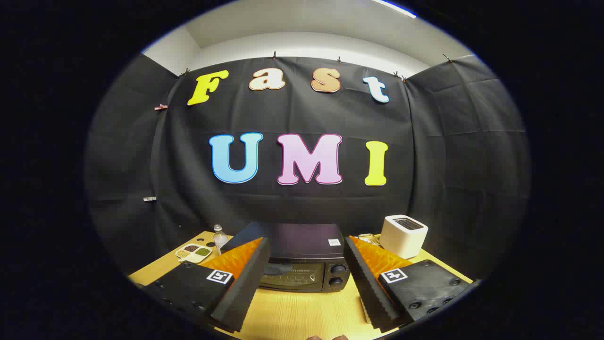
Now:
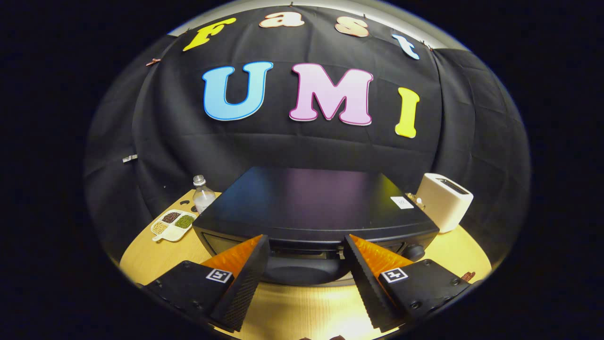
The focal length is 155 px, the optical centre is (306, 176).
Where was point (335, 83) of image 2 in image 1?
[310, 151]
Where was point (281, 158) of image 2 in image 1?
[273, 212]
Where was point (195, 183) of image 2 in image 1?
[215, 229]
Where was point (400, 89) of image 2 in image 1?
[367, 143]
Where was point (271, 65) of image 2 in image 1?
[261, 136]
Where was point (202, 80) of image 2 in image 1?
[209, 145]
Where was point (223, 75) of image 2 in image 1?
[225, 144]
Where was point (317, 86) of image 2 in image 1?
[297, 155]
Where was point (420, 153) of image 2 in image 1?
[394, 195]
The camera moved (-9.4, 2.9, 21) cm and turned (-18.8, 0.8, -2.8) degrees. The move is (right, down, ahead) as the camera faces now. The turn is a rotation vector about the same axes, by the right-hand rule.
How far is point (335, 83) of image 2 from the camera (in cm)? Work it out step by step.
Same point in image 1: (310, 151)
Lens distortion: too large to triangulate
Depth by eye ≈ 53.1 cm
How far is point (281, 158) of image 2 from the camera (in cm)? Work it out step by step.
Same point in image 1: (273, 212)
Lens distortion: too large to triangulate
Depth by eye ≈ 62.8 cm
